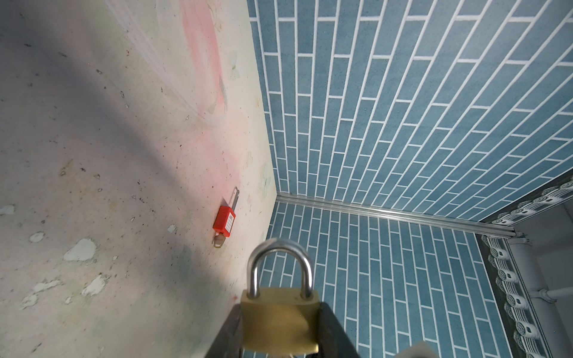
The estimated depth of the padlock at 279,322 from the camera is 8.5 centimetres.
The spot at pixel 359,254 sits 80.9 centimetres from the camera.
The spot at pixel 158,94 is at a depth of 21.4 centimetres.
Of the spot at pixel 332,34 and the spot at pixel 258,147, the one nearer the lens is the spot at pixel 332,34.
